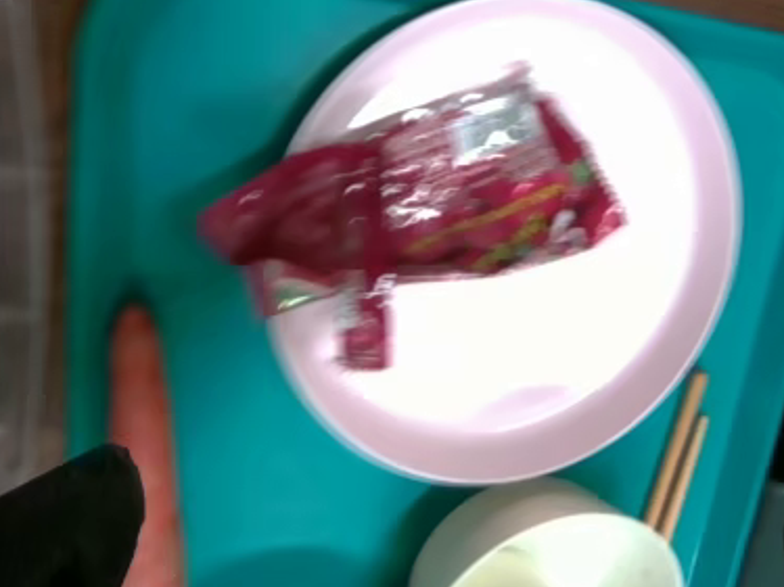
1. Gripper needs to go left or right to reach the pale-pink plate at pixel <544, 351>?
Should be right.
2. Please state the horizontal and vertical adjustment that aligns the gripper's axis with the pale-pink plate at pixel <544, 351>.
It's 3.3 centimeters to the right and 9.3 centimeters down in the gripper's frame.
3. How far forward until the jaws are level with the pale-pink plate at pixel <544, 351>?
Approx. 16.2 centimeters.
